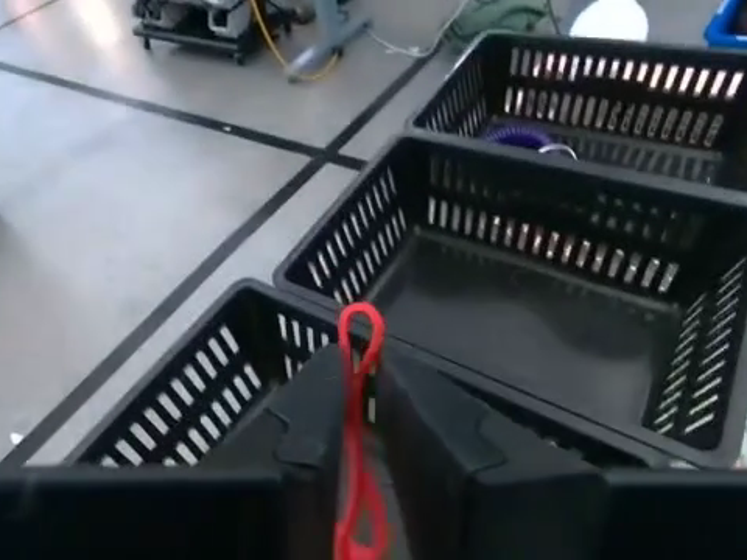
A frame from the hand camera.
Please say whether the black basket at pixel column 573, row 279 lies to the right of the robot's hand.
yes
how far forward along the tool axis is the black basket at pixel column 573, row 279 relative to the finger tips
approximately 5.3 inches
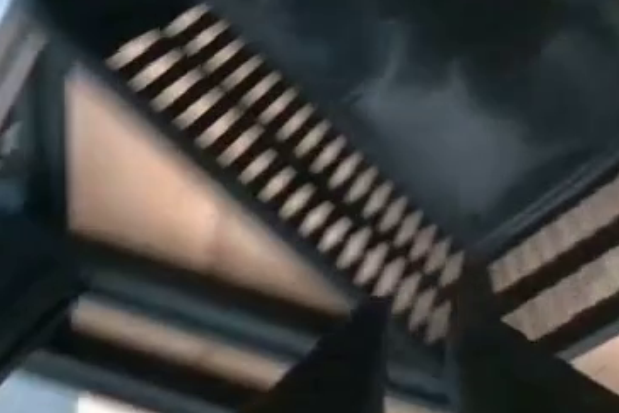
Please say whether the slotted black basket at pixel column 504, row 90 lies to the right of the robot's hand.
yes
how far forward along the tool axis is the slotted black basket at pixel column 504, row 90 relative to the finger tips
approximately 3.0 inches
